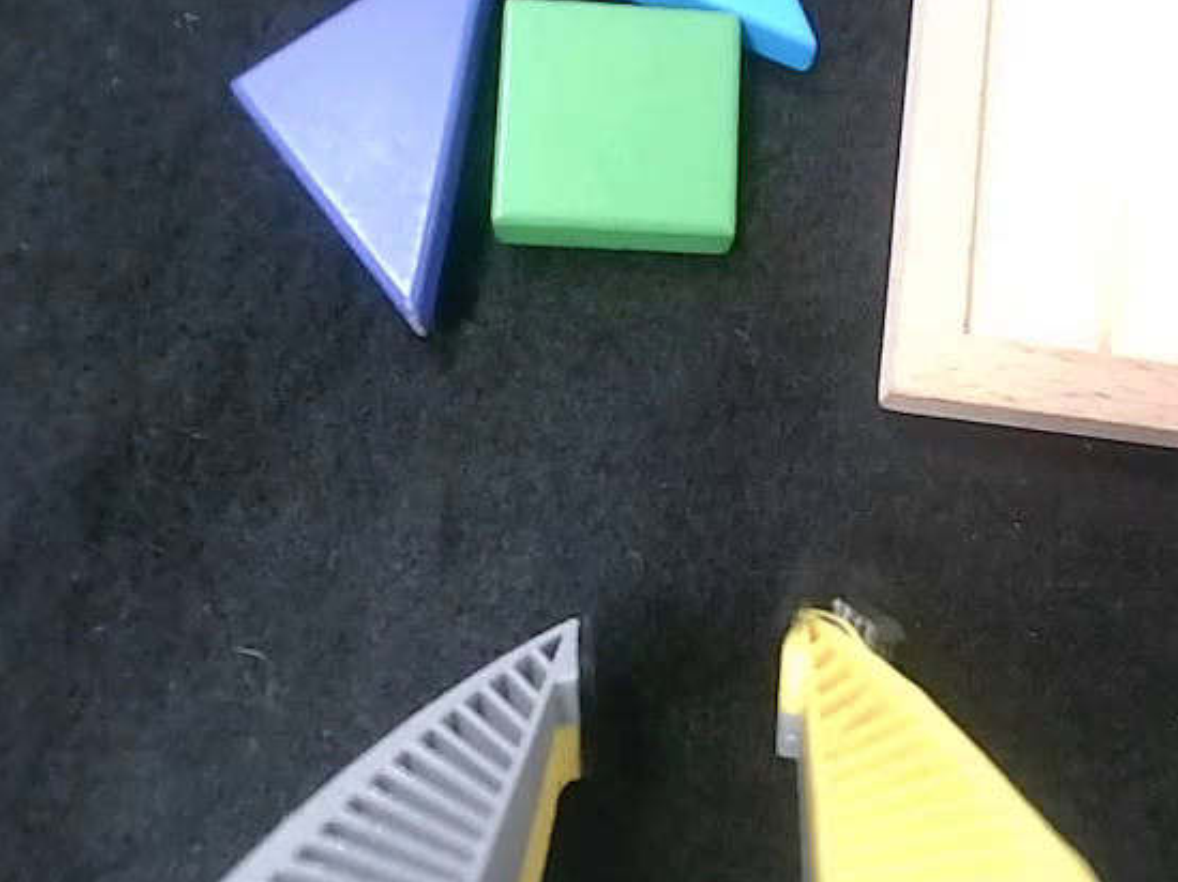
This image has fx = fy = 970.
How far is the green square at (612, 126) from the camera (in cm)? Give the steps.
True size ≈ 3.5 cm
Edge pixels: (495, 120), (738, 134)
Apparent size = √((738 − 495)² + (134 − 120)²) = 243 px
Distance from the camera = focal length × true size / apparent size = 970 × 3.5 / 243 = 14.0 cm
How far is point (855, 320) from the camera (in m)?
0.145
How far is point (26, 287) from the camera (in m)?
0.142
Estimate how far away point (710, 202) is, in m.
0.139
